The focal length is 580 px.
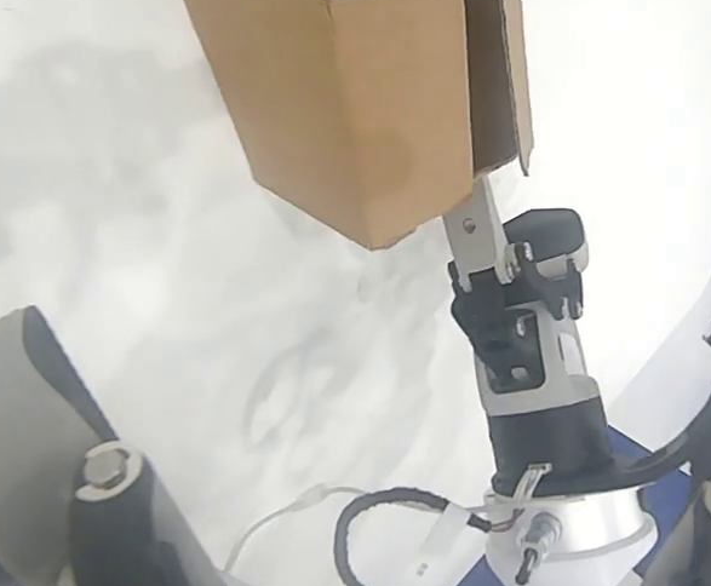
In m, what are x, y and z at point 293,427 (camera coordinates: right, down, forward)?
(-0.035, 0.076, 0.333)

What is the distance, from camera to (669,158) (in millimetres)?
483

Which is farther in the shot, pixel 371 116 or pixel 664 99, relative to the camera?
pixel 664 99

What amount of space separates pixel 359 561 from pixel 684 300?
0.504m

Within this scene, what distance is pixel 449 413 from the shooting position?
1.416 ft

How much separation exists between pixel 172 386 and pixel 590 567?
0.662 ft

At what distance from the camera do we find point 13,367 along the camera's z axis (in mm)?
97

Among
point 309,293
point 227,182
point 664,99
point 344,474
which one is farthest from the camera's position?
point 664,99

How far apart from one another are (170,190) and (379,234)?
9.0cm

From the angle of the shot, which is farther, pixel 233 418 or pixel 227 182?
pixel 233 418

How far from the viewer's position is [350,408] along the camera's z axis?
1.169 ft

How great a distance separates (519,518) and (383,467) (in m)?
0.169

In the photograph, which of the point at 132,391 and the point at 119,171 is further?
the point at 132,391

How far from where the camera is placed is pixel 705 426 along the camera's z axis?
9.7 cm

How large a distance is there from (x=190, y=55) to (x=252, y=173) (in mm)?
50

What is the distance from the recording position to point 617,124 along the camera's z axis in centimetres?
40.9

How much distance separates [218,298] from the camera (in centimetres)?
26.7

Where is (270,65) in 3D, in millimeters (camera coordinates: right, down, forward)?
(-26, -70, 187)

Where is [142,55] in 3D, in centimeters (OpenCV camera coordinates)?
(-7.2, -8.0, 20.8)

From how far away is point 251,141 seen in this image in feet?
0.757

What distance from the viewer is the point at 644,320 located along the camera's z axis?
608 mm

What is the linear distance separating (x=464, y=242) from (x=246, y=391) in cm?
13.7

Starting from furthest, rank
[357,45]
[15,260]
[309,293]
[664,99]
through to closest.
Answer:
[664,99] → [309,293] → [15,260] → [357,45]
